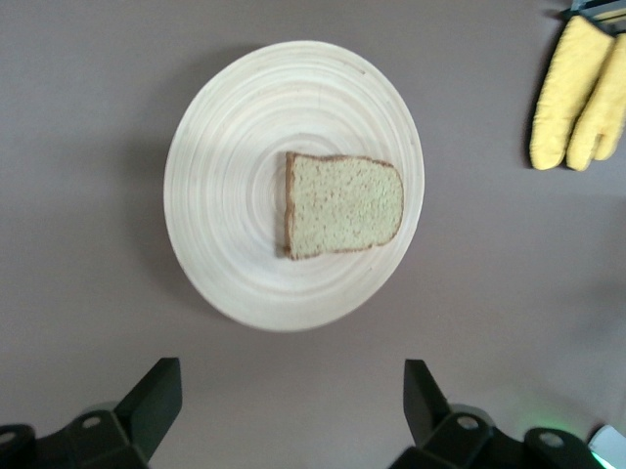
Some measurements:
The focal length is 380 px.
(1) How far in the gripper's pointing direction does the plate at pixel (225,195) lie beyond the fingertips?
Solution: 23.0 centimeters
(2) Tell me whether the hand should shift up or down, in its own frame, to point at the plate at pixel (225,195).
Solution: up
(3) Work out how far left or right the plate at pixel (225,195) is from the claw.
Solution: 8.2 centimeters left
